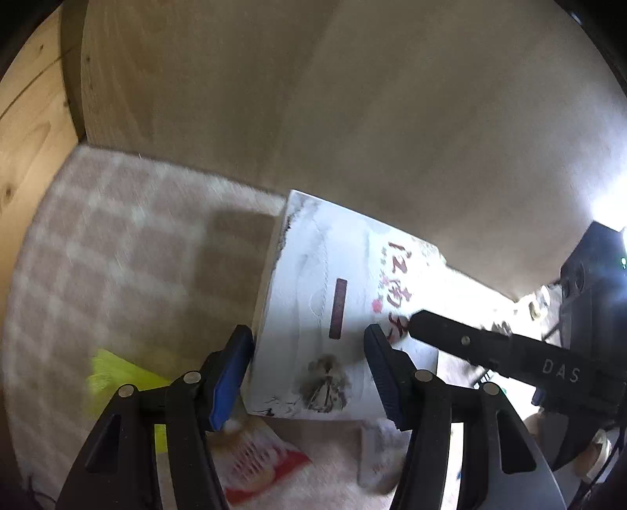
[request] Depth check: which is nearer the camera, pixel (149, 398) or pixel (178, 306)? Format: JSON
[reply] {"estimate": "pixel (149, 398)"}
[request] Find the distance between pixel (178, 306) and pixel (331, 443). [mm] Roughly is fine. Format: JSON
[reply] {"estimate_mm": 119}
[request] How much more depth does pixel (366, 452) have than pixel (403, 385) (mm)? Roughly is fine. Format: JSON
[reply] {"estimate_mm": 51}
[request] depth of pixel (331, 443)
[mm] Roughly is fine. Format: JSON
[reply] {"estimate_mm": 117}
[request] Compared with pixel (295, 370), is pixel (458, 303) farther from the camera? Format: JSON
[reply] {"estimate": true}
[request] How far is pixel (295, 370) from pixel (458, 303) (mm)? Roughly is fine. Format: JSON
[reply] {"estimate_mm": 165}
